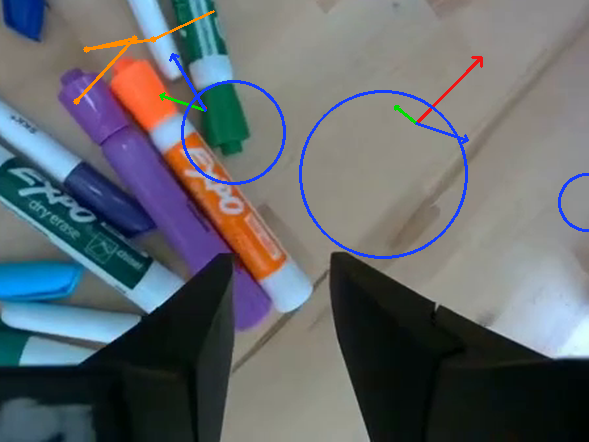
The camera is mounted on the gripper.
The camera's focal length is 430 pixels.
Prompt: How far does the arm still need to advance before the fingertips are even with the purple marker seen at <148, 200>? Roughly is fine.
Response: 2 inches

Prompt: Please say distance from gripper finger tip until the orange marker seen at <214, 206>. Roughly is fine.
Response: 3 inches

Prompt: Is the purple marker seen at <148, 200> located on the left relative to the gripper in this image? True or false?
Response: true

